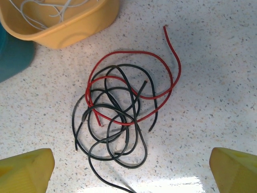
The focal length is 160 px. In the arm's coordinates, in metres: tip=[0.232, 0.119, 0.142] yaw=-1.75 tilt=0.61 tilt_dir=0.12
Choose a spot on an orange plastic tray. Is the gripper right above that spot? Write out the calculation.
Orange plastic tray: at (73, 28)
Spot straight below the gripper: (150, 134)
Offset right in the image ~ -0.090 m
Offset up in the image ~ 0.138 m
Image right, in the arm's axes = (cos(yaw), sin(yaw)) = (cos(-1.75), sin(-1.75)) = (-0.178, -0.984)
Image up, in the arm's axes = (-sin(yaw), cos(yaw)) = (0.984, -0.178)
Move = offset right * image right + offset up * image up = -0.090 * (-0.178, -0.984) + 0.138 * (0.984, -0.178) = (0.152, 0.064) m
New position = tip + move = (0.232, 0.119) + (0.152, 0.064) = (0.384, 0.183) m
Distance to move = sqrt(0.152**2 + 0.064**2) = 0.165 m
Lined up (within 0.02 m)? 0.165 >= 0.02, so no
